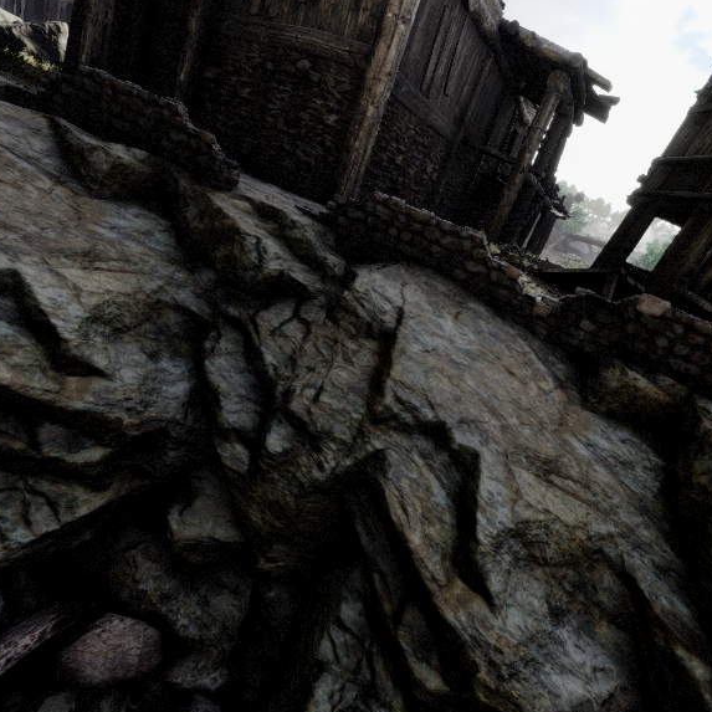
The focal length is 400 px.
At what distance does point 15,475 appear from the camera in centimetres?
410

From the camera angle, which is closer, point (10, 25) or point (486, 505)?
point (486, 505)

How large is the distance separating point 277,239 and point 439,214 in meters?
8.90

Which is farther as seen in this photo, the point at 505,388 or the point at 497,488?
the point at 505,388

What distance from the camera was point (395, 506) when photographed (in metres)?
3.92

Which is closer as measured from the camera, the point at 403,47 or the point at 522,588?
the point at 522,588

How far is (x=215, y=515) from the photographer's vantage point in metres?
4.88

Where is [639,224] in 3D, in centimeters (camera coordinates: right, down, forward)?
(790, -367, 1097)

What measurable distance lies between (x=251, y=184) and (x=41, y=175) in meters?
3.02

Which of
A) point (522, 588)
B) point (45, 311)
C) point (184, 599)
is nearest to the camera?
point (522, 588)

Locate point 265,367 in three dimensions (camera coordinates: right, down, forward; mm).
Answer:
(-1158, 142, 5097)

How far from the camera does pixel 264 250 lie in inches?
221

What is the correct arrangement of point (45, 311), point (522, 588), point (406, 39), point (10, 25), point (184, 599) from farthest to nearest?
point (10, 25) → point (406, 39) → point (184, 599) → point (45, 311) → point (522, 588)

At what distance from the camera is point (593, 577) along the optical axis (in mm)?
3847

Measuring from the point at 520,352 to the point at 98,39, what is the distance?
31.8ft

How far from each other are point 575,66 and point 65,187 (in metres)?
11.6

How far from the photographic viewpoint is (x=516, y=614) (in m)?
3.50

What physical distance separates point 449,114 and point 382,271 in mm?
7751

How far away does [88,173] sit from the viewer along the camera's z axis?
206 inches

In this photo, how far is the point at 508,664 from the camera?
3325 mm

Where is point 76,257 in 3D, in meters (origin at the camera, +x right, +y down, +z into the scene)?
(-3.16, -1.11, 4.52)

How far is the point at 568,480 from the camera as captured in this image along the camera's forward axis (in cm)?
408

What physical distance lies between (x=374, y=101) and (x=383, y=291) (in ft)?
14.6
